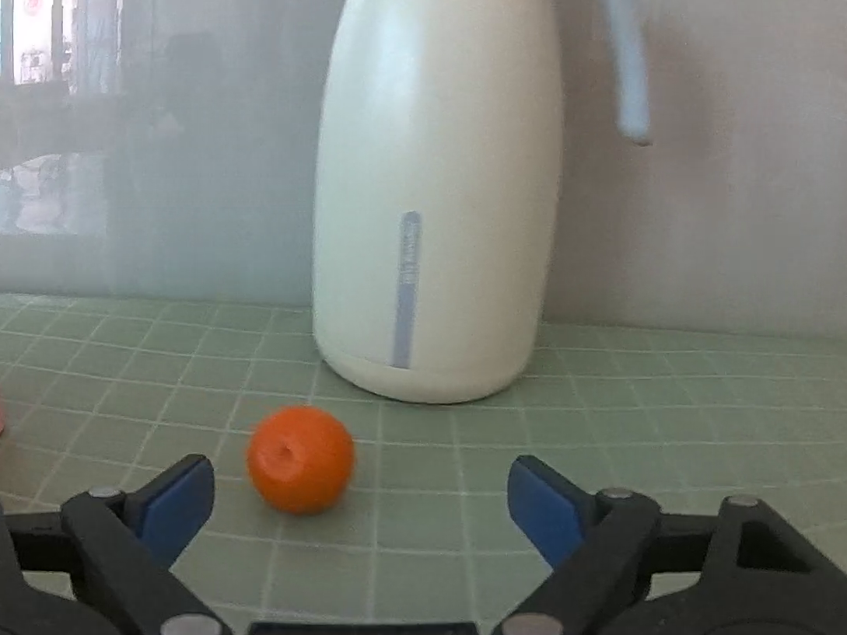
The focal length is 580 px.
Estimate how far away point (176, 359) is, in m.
0.328
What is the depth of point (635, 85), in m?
0.236
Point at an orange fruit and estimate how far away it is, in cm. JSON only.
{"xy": [301, 453], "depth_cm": 20.9}
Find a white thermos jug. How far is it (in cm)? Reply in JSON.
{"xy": [439, 155], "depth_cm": 24.4}
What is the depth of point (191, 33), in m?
0.345
